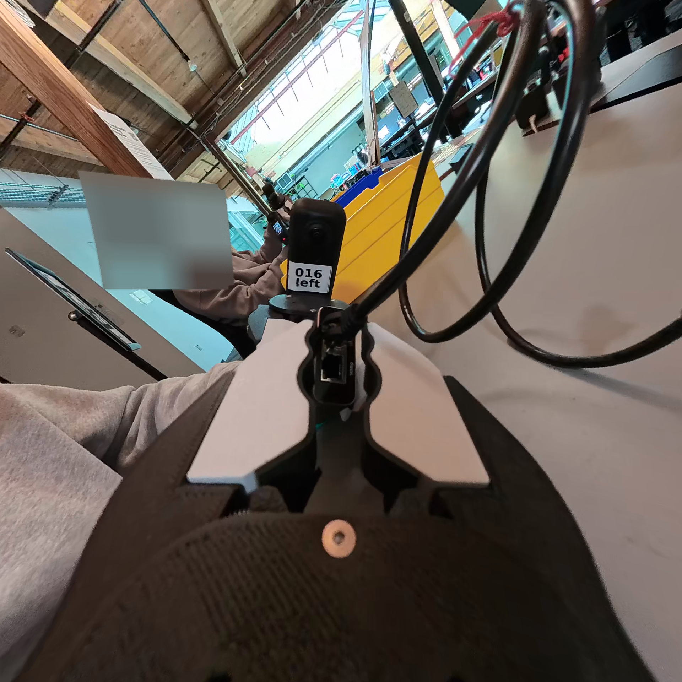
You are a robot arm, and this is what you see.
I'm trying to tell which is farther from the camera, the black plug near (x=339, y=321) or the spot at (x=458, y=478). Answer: the black plug near (x=339, y=321)
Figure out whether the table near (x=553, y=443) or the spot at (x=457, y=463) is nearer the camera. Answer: the spot at (x=457, y=463)
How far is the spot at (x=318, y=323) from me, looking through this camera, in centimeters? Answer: ~14.7 cm
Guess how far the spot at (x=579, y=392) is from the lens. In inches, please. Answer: ~5.7 in
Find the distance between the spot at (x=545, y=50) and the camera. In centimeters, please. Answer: ~48.0 cm
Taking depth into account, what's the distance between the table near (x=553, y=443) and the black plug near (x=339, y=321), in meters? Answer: ~0.117 m
